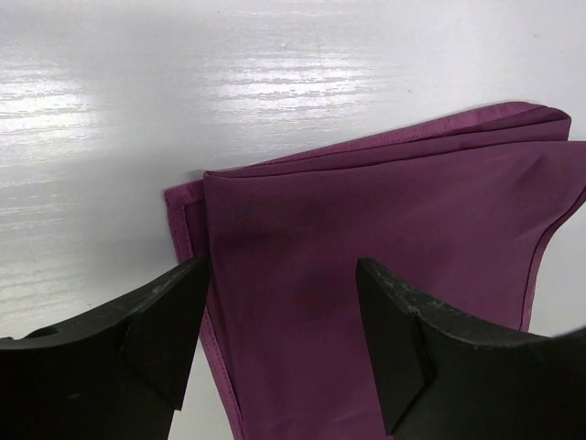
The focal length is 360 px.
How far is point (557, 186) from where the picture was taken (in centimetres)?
25.1

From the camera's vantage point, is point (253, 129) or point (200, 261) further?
point (253, 129)

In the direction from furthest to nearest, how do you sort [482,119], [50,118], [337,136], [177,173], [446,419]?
[482,119] → [337,136] → [177,173] → [50,118] → [446,419]

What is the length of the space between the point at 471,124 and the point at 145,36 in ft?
0.58

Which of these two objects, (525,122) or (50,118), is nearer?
(50,118)

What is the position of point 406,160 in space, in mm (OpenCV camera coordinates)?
(61, -35, 198)

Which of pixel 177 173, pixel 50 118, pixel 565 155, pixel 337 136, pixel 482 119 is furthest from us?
pixel 565 155

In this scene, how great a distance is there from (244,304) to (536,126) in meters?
0.21

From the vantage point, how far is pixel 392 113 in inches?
7.37

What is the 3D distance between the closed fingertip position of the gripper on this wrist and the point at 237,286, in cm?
4.2

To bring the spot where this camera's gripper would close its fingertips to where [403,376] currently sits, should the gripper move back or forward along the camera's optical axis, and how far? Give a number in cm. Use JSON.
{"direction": "back", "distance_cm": 6.0}

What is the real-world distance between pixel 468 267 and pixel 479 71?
12.6cm

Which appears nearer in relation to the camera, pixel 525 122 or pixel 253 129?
pixel 253 129

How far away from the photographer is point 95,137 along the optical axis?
13.7cm

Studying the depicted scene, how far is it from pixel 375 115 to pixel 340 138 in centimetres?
2.3

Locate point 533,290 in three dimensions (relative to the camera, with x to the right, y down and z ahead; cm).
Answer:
(19.5, 5.3, 29.1)

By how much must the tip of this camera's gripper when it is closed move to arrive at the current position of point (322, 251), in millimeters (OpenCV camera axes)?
(21, -2, 46)

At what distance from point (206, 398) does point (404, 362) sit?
0.15 metres

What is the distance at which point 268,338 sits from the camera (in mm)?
198

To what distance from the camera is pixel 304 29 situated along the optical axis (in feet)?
0.51

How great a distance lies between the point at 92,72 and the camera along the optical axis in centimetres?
13.1

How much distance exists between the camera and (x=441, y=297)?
246 millimetres

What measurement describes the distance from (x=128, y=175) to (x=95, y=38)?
5.0cm

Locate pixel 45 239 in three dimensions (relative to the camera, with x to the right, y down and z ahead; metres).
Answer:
(-0.100, 0.006, 0.141)

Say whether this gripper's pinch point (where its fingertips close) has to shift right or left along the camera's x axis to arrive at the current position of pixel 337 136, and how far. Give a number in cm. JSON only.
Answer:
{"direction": "right", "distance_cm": 2.7}

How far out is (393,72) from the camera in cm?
18.0

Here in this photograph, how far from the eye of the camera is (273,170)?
6.71 inches
